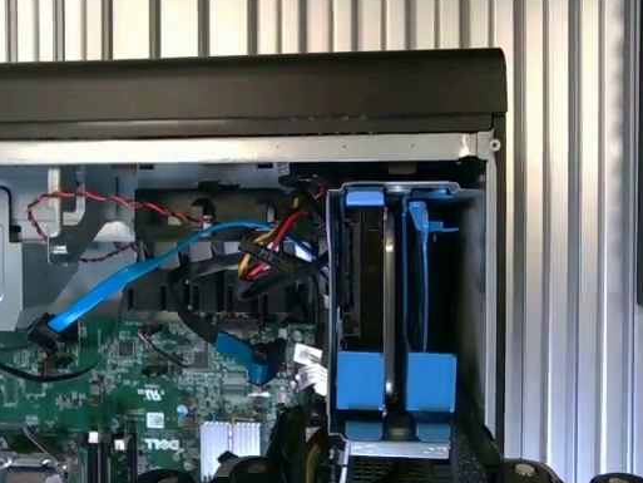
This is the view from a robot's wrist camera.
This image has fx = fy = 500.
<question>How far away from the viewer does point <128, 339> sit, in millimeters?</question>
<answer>roughly 378 mm</answer>
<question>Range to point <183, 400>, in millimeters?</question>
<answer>roughly 375 mm</answer>
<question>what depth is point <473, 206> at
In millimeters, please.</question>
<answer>roughly 237 mm</answer>
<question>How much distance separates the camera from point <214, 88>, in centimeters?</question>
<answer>roughly 21.2 cm</answer>
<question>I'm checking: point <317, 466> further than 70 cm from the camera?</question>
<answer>no</answer>
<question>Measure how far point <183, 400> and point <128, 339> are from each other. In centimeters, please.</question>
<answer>roughly 6.3 cm</answer>
